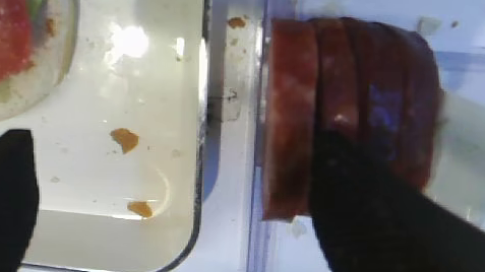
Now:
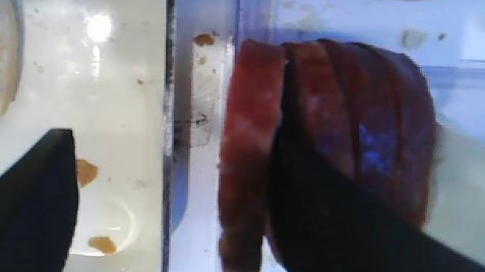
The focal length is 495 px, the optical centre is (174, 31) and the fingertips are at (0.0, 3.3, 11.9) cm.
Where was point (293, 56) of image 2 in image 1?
[317, 27]
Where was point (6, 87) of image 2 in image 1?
[63, 59]
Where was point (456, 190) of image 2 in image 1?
[458, 149]
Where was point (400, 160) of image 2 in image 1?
[405, 118]
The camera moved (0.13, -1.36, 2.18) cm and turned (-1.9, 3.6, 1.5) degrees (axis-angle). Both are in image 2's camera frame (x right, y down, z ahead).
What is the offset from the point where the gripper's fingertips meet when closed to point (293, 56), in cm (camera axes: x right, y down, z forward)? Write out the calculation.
Match in image 1: (317, 27)
Lens distortion: small
With the camera's turn undone = (317, 27) rotated by (1.9, -3.6, -1.5) degrees = (284, 7)
Shift in y = 7 - 56 = -49 px
Pixels from centre = 7 - 31 = -24 px
Depth = (focal length * move down - pixels from centre * move ahead) / shift = (495 * (-1.36) - (-24) * 2.18) / (-49) = (-673.2 - (-52.32)) / (-49) = -620.88 / (-49) = 12.7 cm
Right of the camera = (x - centre x) * depth / focal length = (293 - 174) * 12.7 / 495 = 3.1 cm
Down from the camera = (y - centre y) * depth / focal length = (56 - 31) * 12.7 / 495 = 0.6 cm
Offset = (right, down, depth) - fingertips = (3.1, 0.6, 12.7) - (0.0, 3.3, 11.9) = (3.1, -2.7, 0.8) cm
Would the fingertips close on that exact spot? no
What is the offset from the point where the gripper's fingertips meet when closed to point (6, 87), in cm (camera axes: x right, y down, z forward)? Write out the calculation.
Match in image 1: (63, 59)
Lens distortion: small
With the camera's turn undone = (63, 59) rotated by (1.9, -3.6, -1.5) degrees = (31, 46)
Shift in y = 46 - 87 = -41 px
Pixels from centre = 46 - 31 = 15 px
Depth = (focal length * move down - pixels from centre * move ahead) / shift = (495 * (-1.36) - 15 * 2.18) / (-41) = (-673.2 - 32.7) / (-41) = -705.9 / (-41) = 17.2 cm
Right of the camera = (x - centre x) * depth / focal length = (6 - 174) * 17.2 / 495 = -5.8 cm
Down from the camera = (y - centre y) * depth / focal length = (87 - 31) * 17.2 / 495 = 1.9 cm
Offset = (right, down, depth) - fingertips = (-5.8, 1.9, 17.2) - (0.0, 3.3, 11.9) = (-5.8, -1.4, 5.3) cm
Would the fingertips close on that exact spot? no
